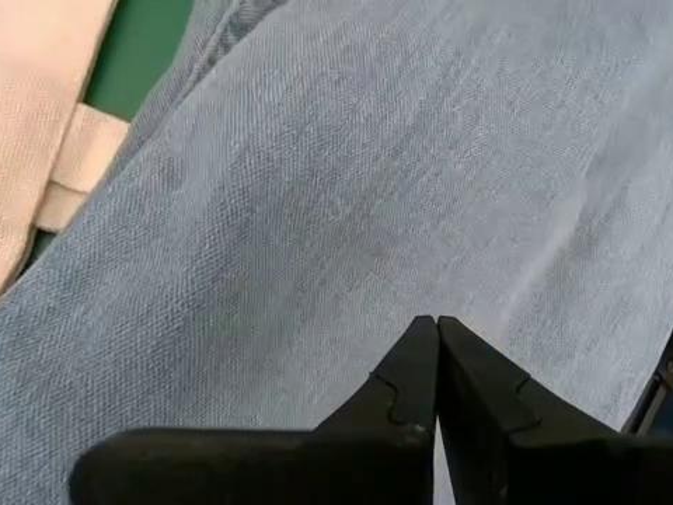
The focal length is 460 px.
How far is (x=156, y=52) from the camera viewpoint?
0.521ft

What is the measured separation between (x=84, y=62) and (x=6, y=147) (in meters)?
0.035

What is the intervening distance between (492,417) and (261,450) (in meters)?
0.036

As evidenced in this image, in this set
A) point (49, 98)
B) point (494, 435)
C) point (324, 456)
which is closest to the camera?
point (324, 456)

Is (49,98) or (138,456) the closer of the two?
(138,456)

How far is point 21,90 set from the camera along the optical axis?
0.475 ft

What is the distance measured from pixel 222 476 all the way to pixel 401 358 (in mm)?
47

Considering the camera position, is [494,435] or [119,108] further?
[119,108]

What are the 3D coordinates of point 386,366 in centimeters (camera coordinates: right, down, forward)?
(0.9, 1.9, 7.6)

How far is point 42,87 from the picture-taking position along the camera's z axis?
0.147m

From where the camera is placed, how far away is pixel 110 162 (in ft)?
0.493

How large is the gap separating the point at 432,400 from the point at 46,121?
14.4cm

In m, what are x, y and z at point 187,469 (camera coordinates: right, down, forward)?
(-0.012, 0.017, 0.037)

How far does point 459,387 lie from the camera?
75 millimetres

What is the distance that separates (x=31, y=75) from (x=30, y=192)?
0.036 m

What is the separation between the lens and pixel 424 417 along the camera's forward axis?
60 mm

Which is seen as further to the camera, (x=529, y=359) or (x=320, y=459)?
(x=529, y=359)

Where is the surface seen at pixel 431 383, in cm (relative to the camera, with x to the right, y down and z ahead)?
(1.5, 2.0, 6.9)

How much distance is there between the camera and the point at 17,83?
145mm

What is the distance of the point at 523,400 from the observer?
6.2 cm

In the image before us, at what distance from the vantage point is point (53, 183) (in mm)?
146

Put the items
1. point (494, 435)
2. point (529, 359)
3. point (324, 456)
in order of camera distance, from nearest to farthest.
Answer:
point (324, 456) → point (494, 435) → point (529, 359)

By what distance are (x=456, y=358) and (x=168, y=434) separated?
2.13 inches
